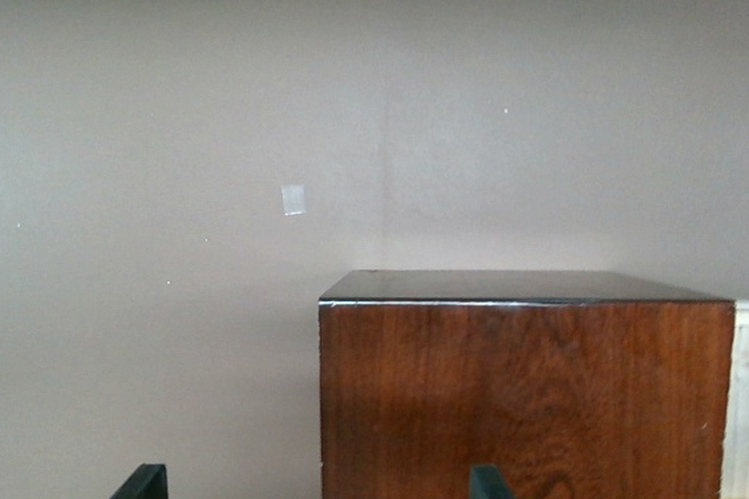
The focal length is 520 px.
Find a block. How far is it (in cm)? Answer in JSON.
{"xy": [581, 382], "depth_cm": 32.1}
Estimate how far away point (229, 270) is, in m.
0.55
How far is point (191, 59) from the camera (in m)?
0.53
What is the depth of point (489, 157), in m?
0.51
